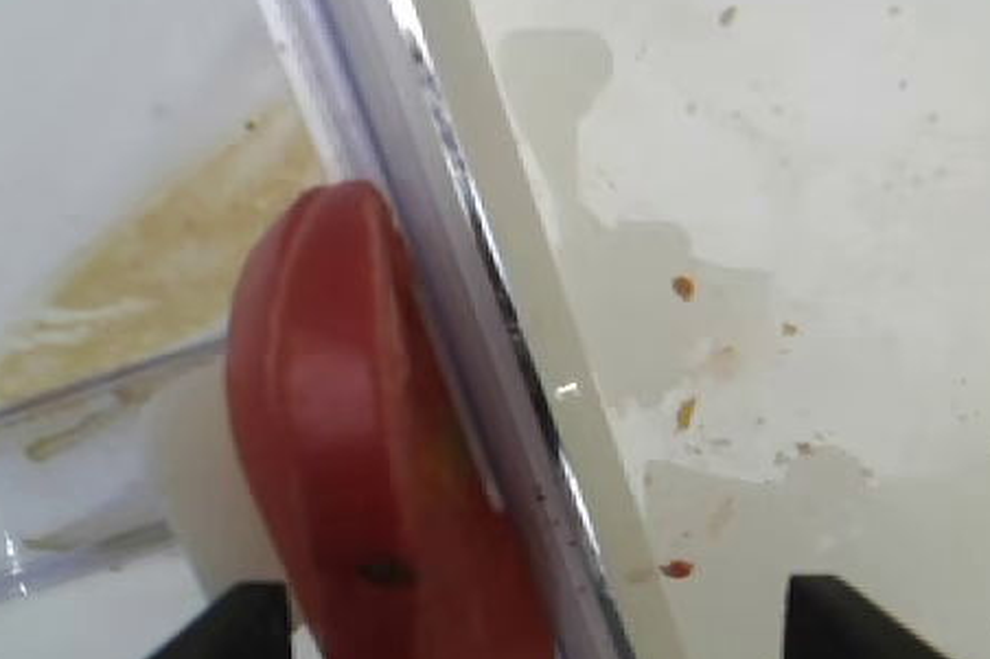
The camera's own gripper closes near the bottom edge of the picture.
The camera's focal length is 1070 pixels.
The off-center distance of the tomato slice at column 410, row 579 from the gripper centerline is 17 millimetres left.
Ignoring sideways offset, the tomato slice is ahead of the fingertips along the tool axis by 18 millimetres.
